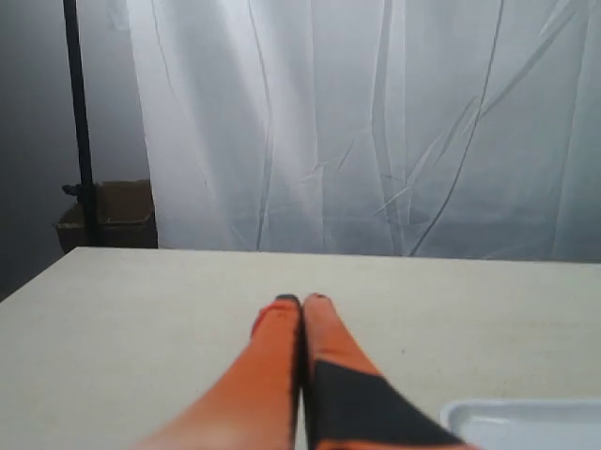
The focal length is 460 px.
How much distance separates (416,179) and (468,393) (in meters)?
0.410

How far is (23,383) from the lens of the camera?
43.9 centimetres

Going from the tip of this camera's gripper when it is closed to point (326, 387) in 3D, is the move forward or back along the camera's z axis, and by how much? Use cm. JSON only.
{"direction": "back", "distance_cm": 4.4}

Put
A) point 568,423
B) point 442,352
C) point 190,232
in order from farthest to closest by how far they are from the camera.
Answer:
1. point 190,232
2. point 442,352
3. point 568,423

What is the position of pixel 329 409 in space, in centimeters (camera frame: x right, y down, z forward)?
(0.5, 3.1, 6.9)

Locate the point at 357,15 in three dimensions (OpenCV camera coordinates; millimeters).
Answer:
(86, -277, 682)

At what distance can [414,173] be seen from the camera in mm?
770

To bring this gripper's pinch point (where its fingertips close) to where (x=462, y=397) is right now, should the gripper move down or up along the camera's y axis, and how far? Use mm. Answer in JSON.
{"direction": "down", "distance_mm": 143}

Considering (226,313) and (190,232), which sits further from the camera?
(190,232)

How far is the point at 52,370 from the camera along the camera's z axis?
457 mm

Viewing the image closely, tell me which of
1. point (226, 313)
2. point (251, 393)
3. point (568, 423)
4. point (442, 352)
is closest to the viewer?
point (251, 393)

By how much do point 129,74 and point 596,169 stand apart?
80.1cm

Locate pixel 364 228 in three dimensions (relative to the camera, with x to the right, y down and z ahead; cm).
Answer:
(11.6, 4.2, 80.8)

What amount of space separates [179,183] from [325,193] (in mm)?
247

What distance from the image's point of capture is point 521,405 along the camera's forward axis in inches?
15.69

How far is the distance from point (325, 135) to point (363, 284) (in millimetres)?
258

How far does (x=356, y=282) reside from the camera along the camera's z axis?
2.052 ft

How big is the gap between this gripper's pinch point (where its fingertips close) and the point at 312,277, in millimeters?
525

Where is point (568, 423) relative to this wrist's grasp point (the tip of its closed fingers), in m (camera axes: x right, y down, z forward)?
(0.223, 0.151, 0.268)

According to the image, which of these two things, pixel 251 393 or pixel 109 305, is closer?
pixel 251 393

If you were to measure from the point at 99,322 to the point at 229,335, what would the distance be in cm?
15.7

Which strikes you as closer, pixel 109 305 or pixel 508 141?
pixel 109 305

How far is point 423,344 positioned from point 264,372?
454 mm

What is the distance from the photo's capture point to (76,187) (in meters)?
0.785

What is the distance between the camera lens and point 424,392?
1.402 ft

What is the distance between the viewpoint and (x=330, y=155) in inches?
29.92

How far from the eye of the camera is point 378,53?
2.302 feet
